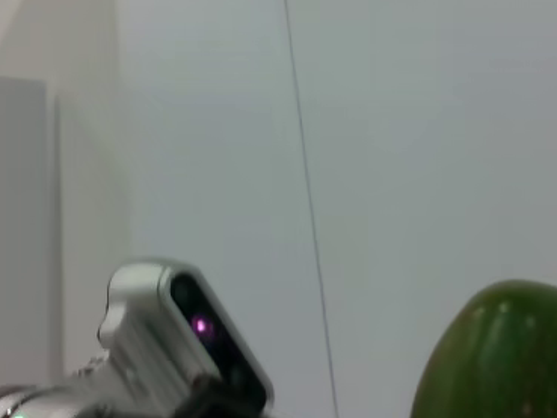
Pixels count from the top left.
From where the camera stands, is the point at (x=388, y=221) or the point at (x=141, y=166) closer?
The point at (x=388, y=221)
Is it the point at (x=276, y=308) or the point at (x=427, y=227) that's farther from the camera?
The point at (x=276, y=308)
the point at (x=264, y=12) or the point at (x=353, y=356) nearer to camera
The point at (x=353, y=356)
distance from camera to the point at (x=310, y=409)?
76.3 centimetres
